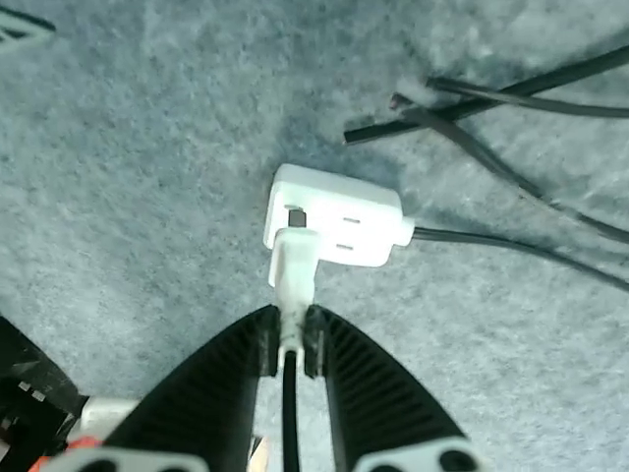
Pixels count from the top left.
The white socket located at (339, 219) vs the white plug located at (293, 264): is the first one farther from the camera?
Yes
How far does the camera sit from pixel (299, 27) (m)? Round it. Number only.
0.14
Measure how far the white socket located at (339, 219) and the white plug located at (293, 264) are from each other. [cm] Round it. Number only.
4
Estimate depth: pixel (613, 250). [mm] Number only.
180
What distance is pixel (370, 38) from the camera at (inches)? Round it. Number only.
6
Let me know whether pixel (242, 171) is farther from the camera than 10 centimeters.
Yes
